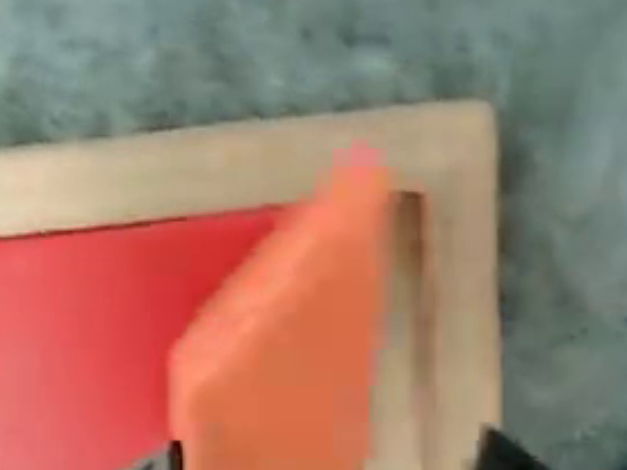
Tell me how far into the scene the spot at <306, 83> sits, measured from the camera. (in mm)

~133 mm

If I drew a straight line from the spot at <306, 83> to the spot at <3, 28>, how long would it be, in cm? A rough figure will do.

~4 cm

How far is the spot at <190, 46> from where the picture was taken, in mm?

~130 mm

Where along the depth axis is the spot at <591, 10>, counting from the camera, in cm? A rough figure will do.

~14 cm

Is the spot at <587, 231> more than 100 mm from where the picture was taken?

yes

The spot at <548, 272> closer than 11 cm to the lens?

no

